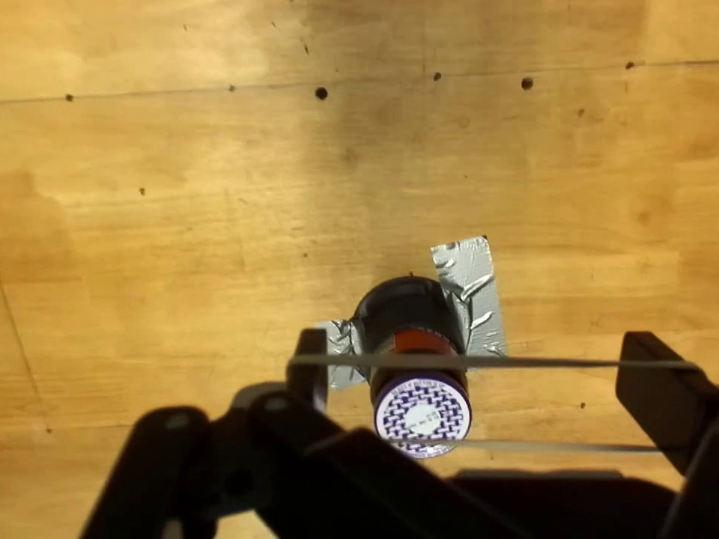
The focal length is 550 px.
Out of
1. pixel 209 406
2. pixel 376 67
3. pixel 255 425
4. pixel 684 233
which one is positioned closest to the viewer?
pixel 255 425

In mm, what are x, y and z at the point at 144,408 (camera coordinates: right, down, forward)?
(-205, 133, 530)

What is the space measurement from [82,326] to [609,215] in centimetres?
47.3

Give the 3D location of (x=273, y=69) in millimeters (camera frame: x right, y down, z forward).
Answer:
(-65, -152, 420)

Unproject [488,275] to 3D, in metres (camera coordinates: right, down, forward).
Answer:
(0.113, 0.006, 0.476)

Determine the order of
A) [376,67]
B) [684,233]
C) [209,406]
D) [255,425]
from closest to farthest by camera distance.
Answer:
1. [255,425]
2. [376,67]
3. [684,233]
4. [209,406]

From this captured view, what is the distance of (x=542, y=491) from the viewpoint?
0.299ft

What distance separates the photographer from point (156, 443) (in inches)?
3.97

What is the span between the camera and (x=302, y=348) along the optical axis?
0.467 ft

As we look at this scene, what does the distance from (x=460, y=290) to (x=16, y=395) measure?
0.434 m

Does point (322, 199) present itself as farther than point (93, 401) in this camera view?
No

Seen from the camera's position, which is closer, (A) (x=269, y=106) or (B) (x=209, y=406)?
(A) (x=269, y=106)

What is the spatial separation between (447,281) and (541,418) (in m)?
0.172

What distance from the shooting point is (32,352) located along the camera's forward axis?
1.696 ft

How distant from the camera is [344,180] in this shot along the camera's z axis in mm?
451

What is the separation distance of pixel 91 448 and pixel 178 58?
0.382 meters

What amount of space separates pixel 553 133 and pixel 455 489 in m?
0.399

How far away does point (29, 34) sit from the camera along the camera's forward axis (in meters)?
0.416

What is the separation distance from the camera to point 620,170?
440mm

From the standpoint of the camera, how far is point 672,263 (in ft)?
1.534

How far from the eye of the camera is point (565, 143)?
433 mm

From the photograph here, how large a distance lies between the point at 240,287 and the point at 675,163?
376 mm

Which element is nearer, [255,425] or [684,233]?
[255,425]
